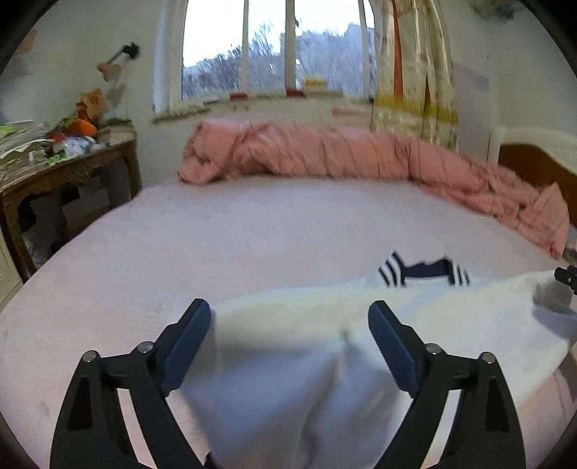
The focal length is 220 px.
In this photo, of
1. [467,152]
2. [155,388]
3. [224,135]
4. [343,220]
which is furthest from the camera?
[467,152]

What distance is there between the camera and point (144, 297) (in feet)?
0.838

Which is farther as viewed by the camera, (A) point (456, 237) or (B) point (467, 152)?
(B) point (467, 152)

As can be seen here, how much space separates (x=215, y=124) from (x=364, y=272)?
690mm

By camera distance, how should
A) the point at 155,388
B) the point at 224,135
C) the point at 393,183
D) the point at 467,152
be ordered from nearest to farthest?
the point at 155,388
the point at 224,135
the point at 393,183
the point at 467,152

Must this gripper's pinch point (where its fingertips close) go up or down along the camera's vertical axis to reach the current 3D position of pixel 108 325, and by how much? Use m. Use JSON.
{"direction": "down", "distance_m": 0.073}

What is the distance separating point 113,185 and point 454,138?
2.108 m

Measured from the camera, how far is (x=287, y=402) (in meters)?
0.120

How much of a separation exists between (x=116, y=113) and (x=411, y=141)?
1.645m

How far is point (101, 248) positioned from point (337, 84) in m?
1.323

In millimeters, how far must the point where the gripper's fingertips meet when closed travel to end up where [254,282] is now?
175

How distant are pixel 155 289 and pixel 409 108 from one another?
1195mm

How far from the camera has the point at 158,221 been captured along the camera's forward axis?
1.547 feet

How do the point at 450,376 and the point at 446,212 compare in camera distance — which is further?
the point at 446,212

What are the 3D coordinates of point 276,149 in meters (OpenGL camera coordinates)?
(-0.038, 0.327, -0.744)

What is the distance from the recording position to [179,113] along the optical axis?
3.158 feet

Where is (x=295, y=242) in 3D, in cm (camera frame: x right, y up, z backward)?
(1.5, -0.1, -39.0)

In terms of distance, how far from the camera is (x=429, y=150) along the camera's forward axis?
72.2cm

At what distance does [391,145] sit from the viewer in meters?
0.800

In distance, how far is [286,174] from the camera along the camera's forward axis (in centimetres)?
80.3

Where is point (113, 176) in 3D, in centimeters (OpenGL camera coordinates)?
(-105.9, 39.7, -100.3)

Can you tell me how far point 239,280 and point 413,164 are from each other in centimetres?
83.4

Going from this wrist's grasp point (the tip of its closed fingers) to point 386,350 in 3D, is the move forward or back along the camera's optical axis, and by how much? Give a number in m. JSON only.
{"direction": "back", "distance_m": 0.048}

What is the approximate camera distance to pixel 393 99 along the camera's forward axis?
82.8 cm

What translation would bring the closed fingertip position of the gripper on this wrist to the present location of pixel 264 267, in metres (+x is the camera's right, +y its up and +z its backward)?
(-0.033, -0.004, -0.199)

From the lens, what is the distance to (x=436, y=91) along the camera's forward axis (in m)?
0.741

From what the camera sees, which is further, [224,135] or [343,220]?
[224,135]
